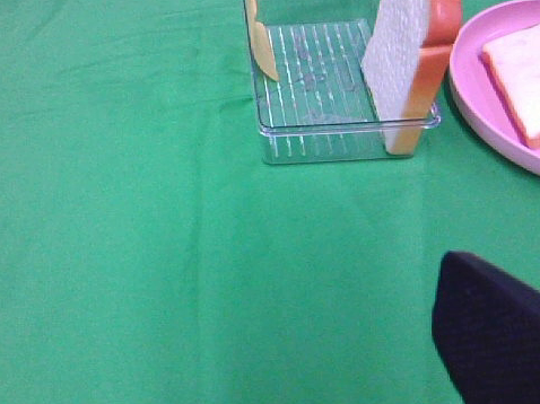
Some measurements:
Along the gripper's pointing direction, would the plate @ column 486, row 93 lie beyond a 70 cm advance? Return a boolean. False
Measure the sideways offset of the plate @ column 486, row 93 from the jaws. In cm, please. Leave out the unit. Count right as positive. 24.0
